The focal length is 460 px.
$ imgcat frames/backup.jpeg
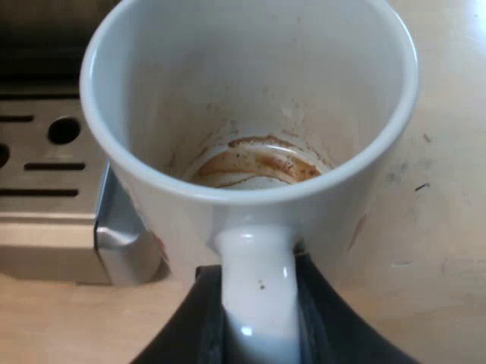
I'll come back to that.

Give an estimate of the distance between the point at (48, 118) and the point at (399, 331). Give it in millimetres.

231

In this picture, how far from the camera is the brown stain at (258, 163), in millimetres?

194

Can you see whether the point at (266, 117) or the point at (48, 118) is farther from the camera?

point at (48, 118)

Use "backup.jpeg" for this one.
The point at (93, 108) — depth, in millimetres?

111

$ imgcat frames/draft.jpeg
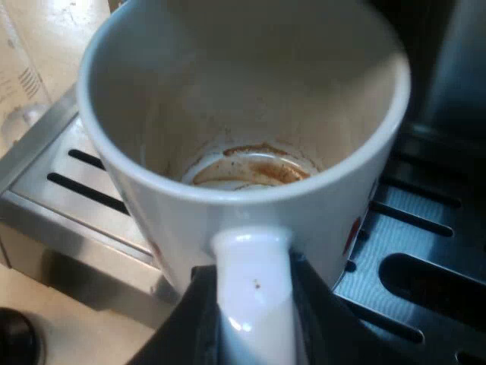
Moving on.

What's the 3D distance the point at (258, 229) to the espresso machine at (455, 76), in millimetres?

134

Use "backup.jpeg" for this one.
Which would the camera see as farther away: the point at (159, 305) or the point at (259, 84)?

point at (159, 305)

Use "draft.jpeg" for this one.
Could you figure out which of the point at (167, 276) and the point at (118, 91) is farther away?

point at (167, 276)

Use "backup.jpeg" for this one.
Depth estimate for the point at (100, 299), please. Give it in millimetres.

277

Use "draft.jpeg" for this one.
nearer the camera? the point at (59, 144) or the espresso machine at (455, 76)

espresso machine at (455, 76)

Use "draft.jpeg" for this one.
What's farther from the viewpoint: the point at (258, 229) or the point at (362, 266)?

point at (362, 266)

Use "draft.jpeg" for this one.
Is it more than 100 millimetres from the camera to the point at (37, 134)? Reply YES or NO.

YES

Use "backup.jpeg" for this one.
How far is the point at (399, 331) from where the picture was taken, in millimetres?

256

